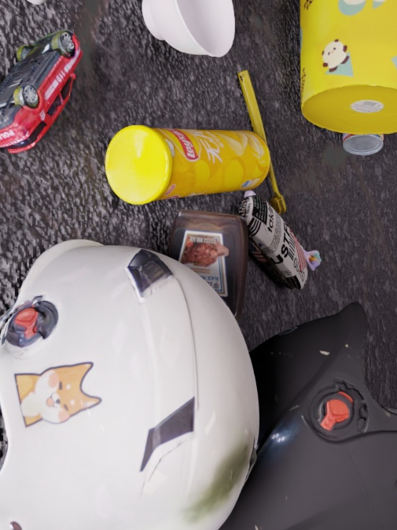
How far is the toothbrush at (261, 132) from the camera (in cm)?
92.9
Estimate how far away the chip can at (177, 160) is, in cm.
73.9
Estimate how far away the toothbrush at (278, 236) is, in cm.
94.9
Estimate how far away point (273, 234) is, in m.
0.87
